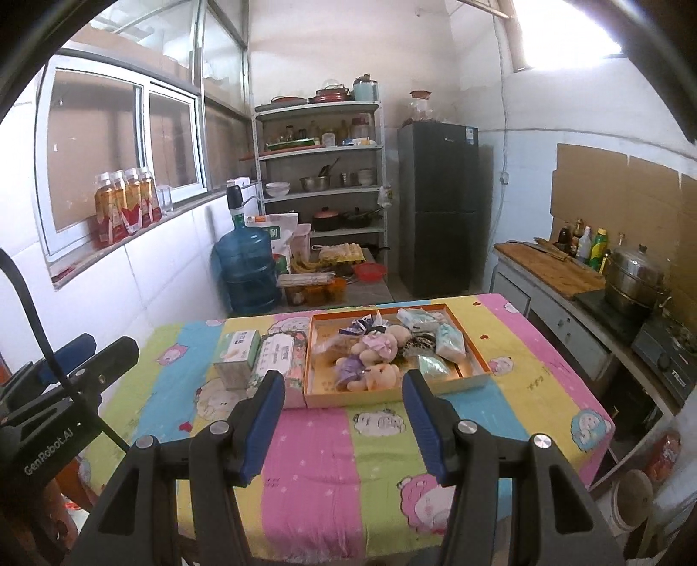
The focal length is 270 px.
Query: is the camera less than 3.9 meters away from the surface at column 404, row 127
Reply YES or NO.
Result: YES
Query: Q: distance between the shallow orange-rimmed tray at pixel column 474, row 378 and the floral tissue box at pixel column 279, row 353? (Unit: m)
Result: roughly 0.32 meters
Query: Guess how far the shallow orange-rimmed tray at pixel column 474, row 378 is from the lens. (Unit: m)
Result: roughly 0.38 meters
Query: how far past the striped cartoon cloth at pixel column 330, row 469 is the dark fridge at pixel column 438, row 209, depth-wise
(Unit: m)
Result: roughly 1.62 meters
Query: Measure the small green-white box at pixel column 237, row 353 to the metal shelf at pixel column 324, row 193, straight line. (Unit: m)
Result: roughly 1.82 meters
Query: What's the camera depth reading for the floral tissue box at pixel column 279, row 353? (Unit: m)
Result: roughly 0.43 meters
